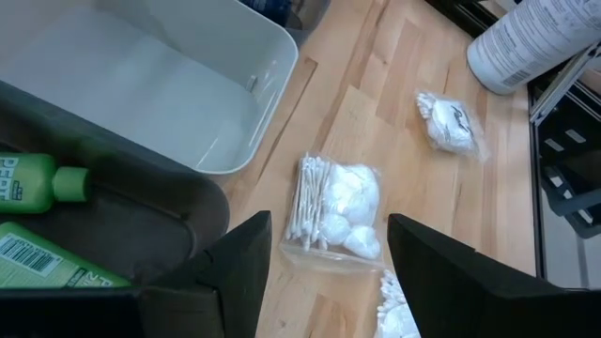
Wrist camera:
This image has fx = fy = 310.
What is the depth gap between the gripper fingertips and the mid-table packet located at (334, 207), along the approach direction only? No need to be exact.
Answer: roughly 147 millimetres
The mid-table packet located at (334, 207) sideways from the fingers: how far? No need to be exact.
Answer: 17 millimetres to the right
